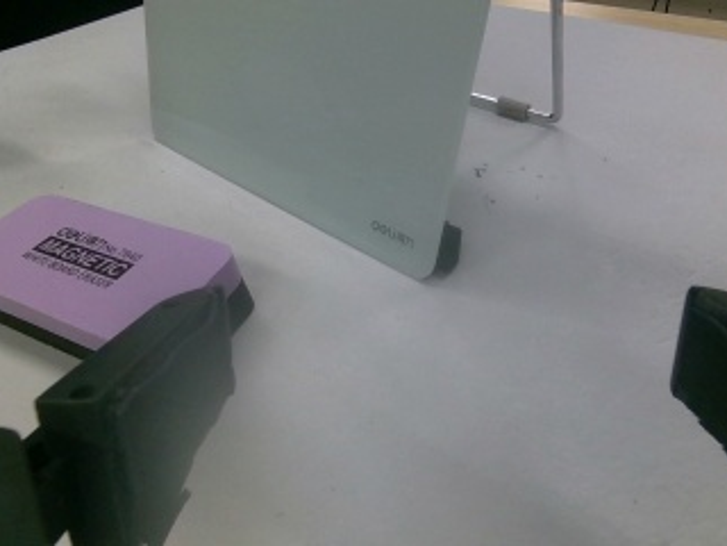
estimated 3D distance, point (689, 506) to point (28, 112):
439 mm
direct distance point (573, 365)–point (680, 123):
187 mm
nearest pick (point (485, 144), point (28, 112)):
point (485, 144)
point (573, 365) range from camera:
159 mm
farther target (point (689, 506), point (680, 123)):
point (680, 123)
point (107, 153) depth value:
307 mm
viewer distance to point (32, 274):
184 mm
